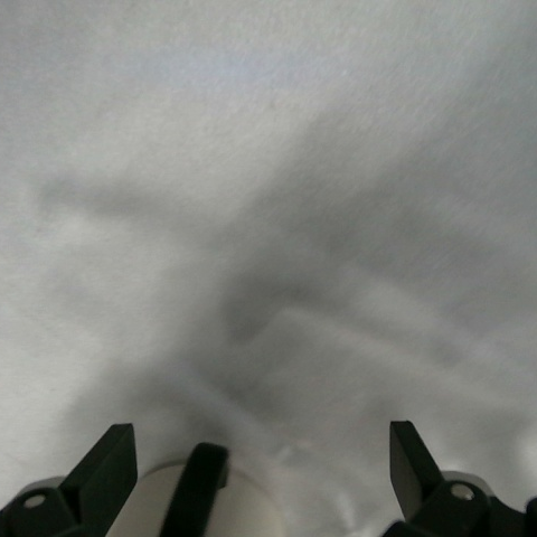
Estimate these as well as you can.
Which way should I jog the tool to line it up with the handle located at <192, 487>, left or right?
left

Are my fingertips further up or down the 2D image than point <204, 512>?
up

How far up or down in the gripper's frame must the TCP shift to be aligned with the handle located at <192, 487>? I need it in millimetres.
down by 49 millimetres

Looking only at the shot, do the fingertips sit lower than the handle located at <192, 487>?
no

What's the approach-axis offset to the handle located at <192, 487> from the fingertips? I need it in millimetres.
37 millimetres

